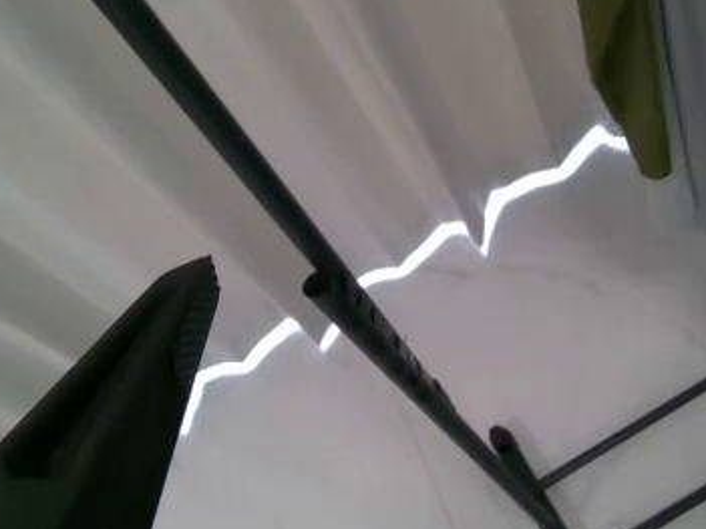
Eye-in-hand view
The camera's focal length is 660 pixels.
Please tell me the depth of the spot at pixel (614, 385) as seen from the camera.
109.5 cm.
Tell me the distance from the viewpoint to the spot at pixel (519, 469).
107.0 cm.
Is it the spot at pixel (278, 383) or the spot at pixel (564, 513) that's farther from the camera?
The spot at pixel (278, 383).
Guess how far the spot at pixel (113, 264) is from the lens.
125.3 cm.
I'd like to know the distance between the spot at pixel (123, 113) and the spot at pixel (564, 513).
93.7 cm.
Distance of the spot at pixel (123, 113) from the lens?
105.9 cm.
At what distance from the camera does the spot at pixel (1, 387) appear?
129.2 cm.
